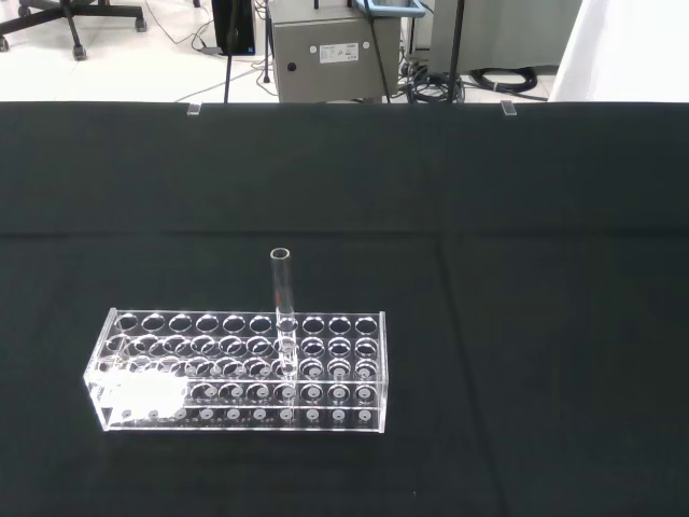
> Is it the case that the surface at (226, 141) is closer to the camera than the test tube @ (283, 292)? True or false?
false
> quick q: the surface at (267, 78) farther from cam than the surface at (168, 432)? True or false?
true
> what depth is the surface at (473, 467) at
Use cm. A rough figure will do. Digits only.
57
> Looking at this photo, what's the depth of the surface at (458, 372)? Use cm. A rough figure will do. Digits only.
65
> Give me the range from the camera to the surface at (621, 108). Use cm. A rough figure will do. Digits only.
108
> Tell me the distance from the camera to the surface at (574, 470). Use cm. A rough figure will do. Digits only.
57
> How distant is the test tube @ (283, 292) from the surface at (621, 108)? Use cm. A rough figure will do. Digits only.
77
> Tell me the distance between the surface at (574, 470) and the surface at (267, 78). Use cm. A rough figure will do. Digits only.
242
